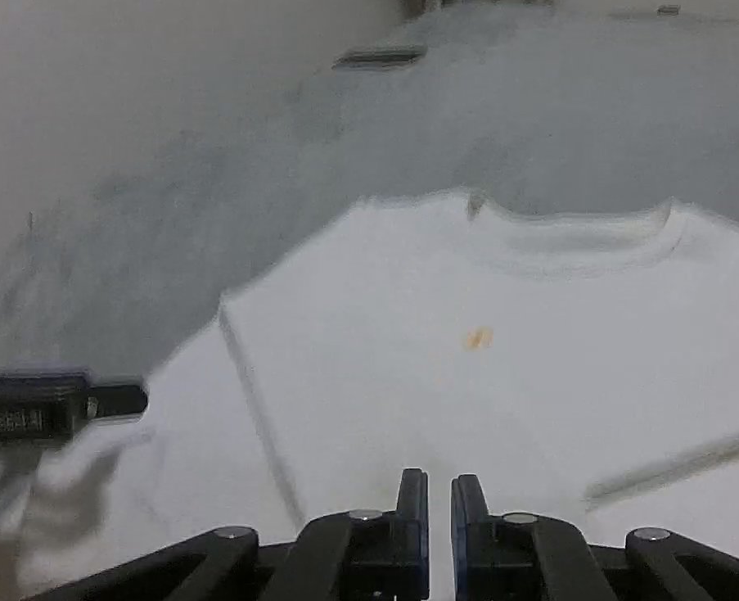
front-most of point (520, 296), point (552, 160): point (520, 296)
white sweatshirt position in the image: (533, 364)
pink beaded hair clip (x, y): Not in this picture
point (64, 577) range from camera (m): 0.218
